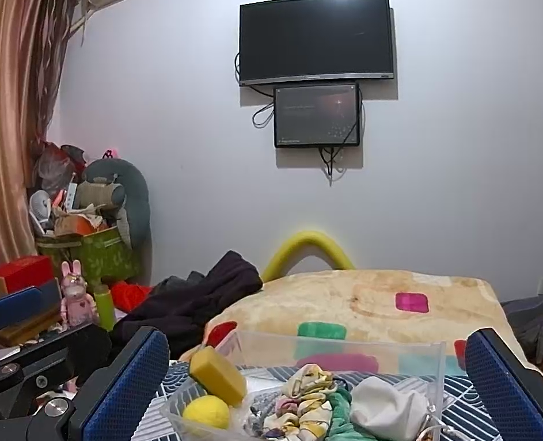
**Question:** What's the camera's distance to point (532,166)?
**Answer:** About 1.38 metres

**Question:** Of the green cloth seen at (360,440) and the tan blanket seen at (371,301), which one is farther from the camera?
**Answer:** The tan blanket

**Question:** Compute the depth of the yellow sponge seen at (217,375) in camera coordinates.
**Answer:** About 0.33 metres

**Question:** is the camera less than 0.7 metres away from the yellow ball seen at (205,415)
True or false?
**Answer:** True

**Question:** Which of these is closer to the viewer: the floral scrunchie seen at (305,405) or point (314,259)?
**Answer:** The floral scrunchie seen at (305,405)

**Question:** Work out how far point (481,90) is from the camera's viewpoint.
**Answer:** About 1.39 metres

**Question:** Depth to point (343,13), please.
**Answer:** About 1.43 metres

**Question:** The white cloth seen at (388,408) or point (391,241): which one is nearer the camera?
**Answer:** The white cloth seen at (388,408)

